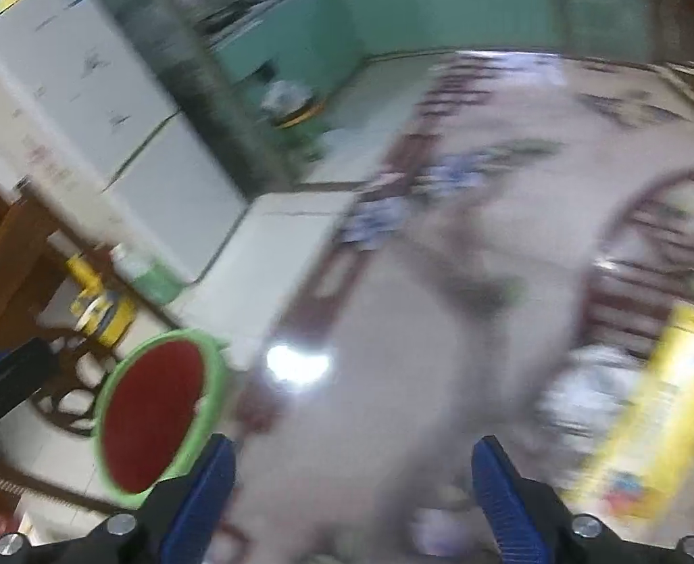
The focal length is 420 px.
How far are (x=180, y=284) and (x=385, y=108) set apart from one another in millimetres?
1366

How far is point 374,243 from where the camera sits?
1.210 ft

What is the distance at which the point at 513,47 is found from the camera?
2.084 metres

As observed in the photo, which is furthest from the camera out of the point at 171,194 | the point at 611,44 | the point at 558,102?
the point at 171,194

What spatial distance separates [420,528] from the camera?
20.9 centimetres

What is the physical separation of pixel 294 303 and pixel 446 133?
10.03 inches

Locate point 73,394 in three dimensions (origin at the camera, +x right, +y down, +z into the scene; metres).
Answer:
(-0.436, 0.163, 0.538)

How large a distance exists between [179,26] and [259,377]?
1552 millimetres

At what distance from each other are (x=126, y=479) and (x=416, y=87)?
7.385ft

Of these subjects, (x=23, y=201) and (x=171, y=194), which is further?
(x=171, y=194)

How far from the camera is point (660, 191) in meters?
0.286

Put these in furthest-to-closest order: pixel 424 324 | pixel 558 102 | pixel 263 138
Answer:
pixel 263 138 > pixel 558 102 > pixel 424 324

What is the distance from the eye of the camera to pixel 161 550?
66mm

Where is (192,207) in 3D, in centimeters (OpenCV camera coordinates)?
(-66.1, -33.2, 168.8)

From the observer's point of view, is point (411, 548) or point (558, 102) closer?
point (411, 548)

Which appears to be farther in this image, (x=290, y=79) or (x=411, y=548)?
(x=290, y=79)

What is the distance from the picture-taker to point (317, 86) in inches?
88.44

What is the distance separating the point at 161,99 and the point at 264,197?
706 mm

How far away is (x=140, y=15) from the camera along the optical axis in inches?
49.88

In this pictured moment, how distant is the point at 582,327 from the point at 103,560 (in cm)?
28.2

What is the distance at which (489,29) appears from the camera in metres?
2.059

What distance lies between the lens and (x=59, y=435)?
5.199 feet

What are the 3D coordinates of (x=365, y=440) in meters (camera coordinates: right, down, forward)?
(0.012, 0.103, 0.258)
